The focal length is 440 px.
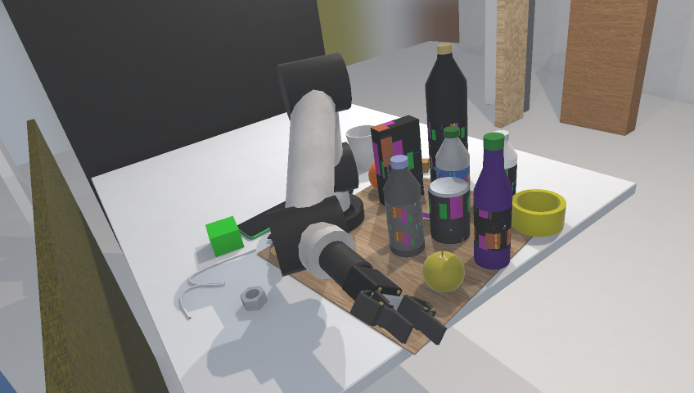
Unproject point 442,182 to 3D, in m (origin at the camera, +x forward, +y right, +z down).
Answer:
(0.810, 0.176, -0.026)

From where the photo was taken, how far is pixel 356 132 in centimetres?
118.1

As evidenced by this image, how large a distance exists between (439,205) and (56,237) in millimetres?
618

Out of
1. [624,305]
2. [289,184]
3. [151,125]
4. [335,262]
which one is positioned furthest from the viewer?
[624,305]

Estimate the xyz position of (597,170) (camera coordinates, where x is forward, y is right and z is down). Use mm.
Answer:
(2571, 1472, -151)

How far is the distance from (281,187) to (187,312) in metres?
0.458

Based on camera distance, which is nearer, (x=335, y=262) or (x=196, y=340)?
(x=335, y=262)

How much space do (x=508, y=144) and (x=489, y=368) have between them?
3.185ft

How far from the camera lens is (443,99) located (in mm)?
912

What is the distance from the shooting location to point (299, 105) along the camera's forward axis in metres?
0.728

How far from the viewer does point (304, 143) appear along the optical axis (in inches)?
27.42

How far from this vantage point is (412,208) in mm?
760

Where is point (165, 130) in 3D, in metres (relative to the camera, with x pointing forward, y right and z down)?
(1.493, -0.618, -0.225)

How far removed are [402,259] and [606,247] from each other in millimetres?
1581

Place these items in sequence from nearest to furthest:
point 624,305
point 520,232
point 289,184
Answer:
point 289,184
point 520,232
point 624,305

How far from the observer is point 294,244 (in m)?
0.625

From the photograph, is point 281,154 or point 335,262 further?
point 281,154

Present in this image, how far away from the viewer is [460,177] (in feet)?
2.790

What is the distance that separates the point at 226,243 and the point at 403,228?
37.1 cm

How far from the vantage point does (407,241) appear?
2.591ft

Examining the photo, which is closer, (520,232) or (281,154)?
(520,232)

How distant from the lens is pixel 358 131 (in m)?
1.182

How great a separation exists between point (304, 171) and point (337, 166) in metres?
0.187
